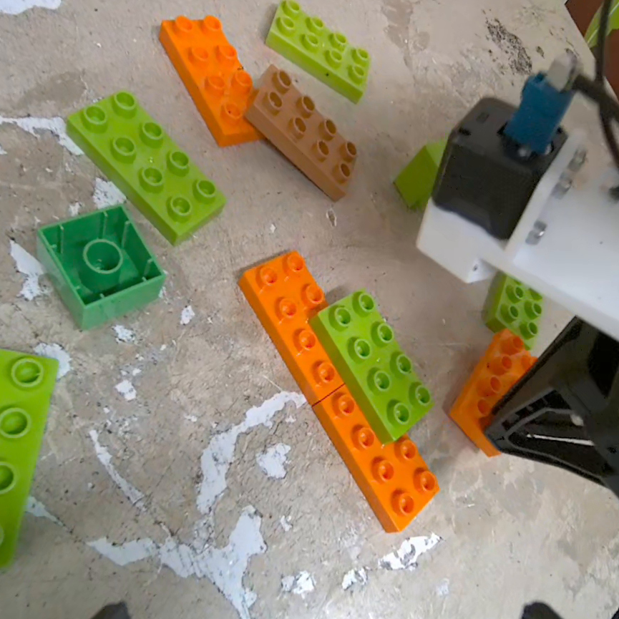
1. I need the length of the lime brick @ <371, 363>. Report lengths in m.
approx. 0.062 m
2. How far does the lime brick @ <371, 363> sit from the brown brick @ <281, 112>? Report lengths in m.
approx. 0.126 m
3. Find the depth of the lime brick @ <371, 363>. Report lengths in m.
approx. 0.220 m
